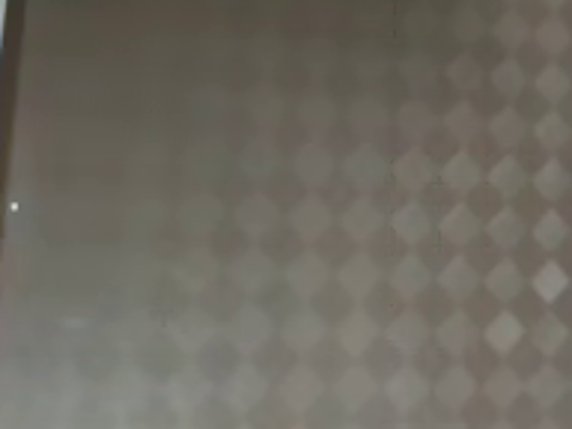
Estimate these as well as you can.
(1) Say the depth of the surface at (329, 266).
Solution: 0.313 metres
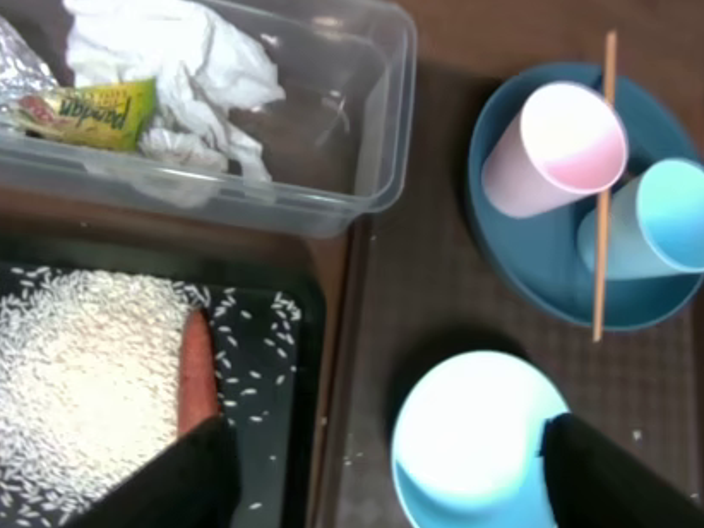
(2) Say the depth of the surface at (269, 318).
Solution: 0.361 metres
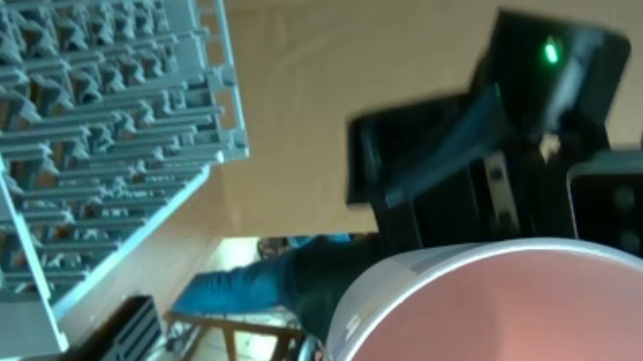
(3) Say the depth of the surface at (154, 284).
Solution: 0.703 metres
